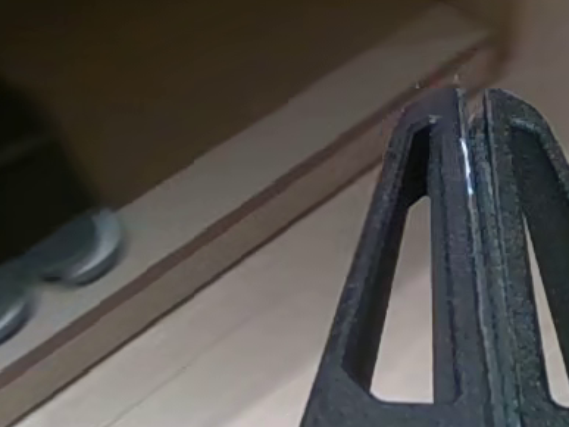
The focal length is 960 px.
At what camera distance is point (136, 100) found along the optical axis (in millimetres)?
985

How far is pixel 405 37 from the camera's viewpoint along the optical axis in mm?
1008

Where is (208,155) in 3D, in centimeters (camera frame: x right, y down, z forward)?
(-7.1, -5.8, 93.6)

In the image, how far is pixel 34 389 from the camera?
32.49 inches

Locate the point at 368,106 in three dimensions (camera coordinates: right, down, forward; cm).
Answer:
(8.8, -11.0, 96.9)

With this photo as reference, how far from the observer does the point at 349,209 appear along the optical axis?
0.918 m

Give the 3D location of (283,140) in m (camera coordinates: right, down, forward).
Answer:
(0.002, -0.073, 0.943)

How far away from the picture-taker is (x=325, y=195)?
3.103ft

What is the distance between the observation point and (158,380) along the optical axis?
0.834 metres

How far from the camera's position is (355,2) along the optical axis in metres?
1.037

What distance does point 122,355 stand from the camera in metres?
0.850

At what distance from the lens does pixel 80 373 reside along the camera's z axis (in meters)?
0.842
